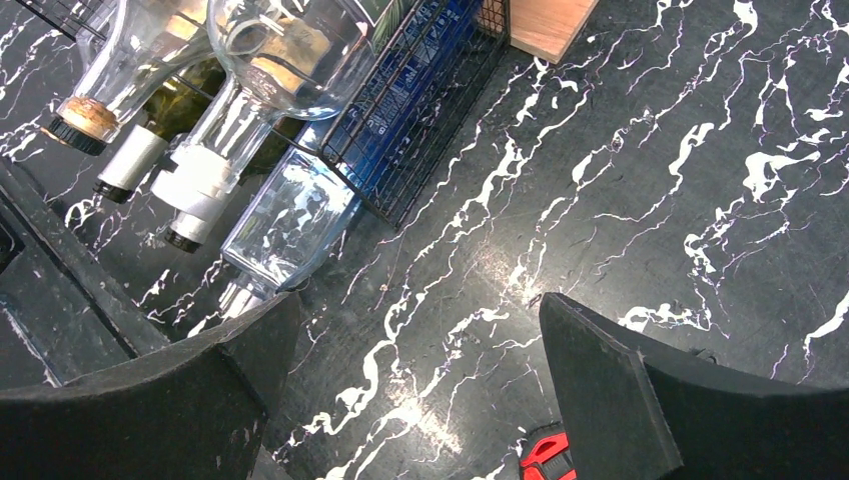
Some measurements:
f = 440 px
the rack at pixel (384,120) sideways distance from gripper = Left: 0.025 meters
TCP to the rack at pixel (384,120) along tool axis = 0.193 meters
